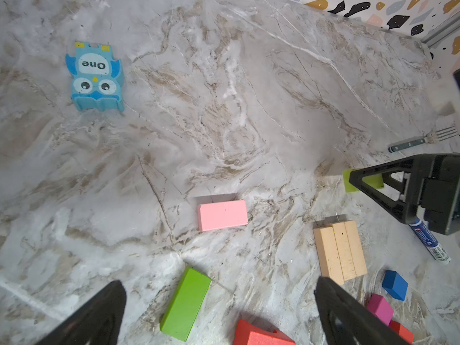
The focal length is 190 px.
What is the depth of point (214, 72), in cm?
29.2
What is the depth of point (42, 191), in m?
0.195
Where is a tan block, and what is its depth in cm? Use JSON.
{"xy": [354, 239], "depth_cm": 29.8}
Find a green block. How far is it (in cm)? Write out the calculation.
Location: (179, 316)
Edges: (172, 298), (199, 310)
Size in pixels = √((199 − 172)² + (310 − 298)²) = 30 px
Real size ≈ 3.1 cm
Distance from the camera = focal length × real size / size in pixels = 190 × 3.1 / 30 = 19.6 cm
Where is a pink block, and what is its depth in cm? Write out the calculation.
Location: (218, 214)
Edges: (198, 218), (246, 212)
Size in pixels = √((246 − 198)² + (218 − 212)²) = 48 px
Real size ≈ 6.2 cm
Distance from the camera = focal length × real size / size in pixels = 190 × 6.2 / 48 = 24.5 cm
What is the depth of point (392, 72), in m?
0.459
